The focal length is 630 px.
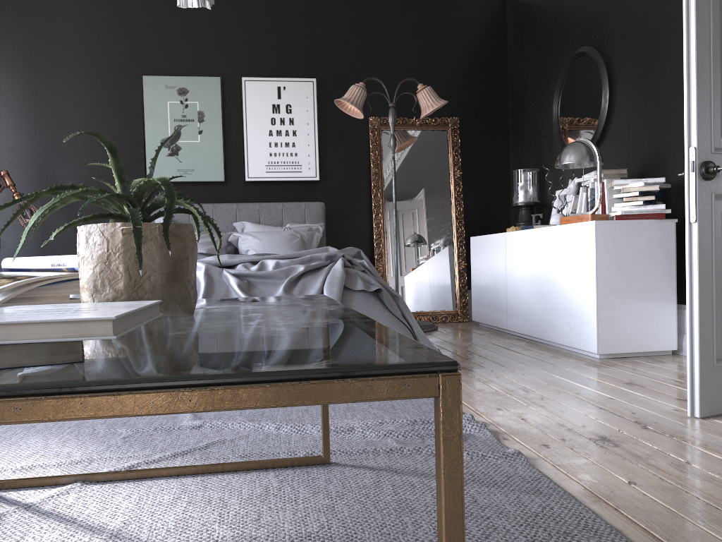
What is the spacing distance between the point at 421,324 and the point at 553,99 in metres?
2.43

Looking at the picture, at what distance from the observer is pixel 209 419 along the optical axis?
8.88 ft

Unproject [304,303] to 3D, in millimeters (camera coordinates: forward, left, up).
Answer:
(1631, 148, -51)

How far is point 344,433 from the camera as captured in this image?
238 centimetres

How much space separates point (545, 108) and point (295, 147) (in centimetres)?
251

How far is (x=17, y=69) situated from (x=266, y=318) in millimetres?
6208

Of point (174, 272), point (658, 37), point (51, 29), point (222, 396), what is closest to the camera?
point (222, 396)

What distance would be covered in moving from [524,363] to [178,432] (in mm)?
2263

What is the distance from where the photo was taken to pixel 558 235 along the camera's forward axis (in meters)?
4.41

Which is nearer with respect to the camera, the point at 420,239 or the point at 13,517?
the point at 13,517

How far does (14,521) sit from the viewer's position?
166 cm

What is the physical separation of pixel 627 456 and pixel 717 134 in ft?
4.53

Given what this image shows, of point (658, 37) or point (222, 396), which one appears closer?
point (222, 396)

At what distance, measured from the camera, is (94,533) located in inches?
61.8

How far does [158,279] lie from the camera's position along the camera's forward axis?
4.05 ft

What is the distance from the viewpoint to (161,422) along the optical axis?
2.68 metres

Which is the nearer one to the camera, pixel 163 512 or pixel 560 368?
pixel 163 512

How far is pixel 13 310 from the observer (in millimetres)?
804

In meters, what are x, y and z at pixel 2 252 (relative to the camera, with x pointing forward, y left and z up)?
(6.11, 3.51, 0.31)

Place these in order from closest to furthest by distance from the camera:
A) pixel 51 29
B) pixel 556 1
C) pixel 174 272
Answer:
1. pixel 174 272
2. pixel 556 1
3. pixel 51 29

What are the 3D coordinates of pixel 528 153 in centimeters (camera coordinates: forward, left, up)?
(640, -171, 133)

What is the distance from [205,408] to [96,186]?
6.25m

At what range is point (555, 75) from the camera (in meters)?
5.76
